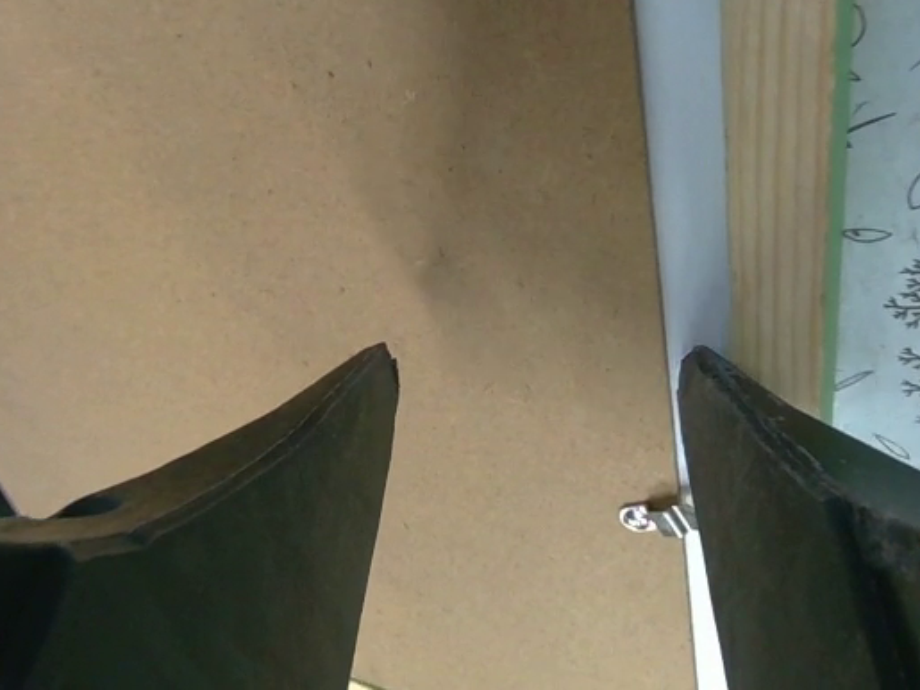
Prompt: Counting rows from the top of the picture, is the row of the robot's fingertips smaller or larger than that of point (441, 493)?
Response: The row number is smaller for the robot's fingertips.

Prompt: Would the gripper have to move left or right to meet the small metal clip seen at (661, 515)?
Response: Right, that's it.

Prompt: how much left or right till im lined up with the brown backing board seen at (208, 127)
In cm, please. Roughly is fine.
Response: Probably 7 centimetres left.

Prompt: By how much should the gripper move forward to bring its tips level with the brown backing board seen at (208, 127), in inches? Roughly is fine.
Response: 2 inches more.

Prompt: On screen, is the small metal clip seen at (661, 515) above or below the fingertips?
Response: In the image, the small metal clip seen at (661, 515) is below the fingertips.

